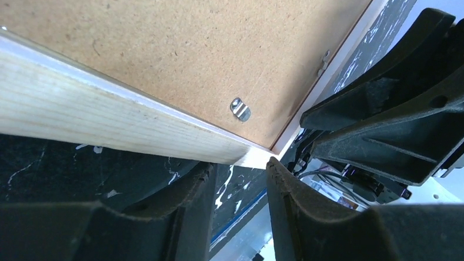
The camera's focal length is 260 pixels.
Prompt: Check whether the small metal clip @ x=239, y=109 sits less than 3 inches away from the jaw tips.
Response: yes

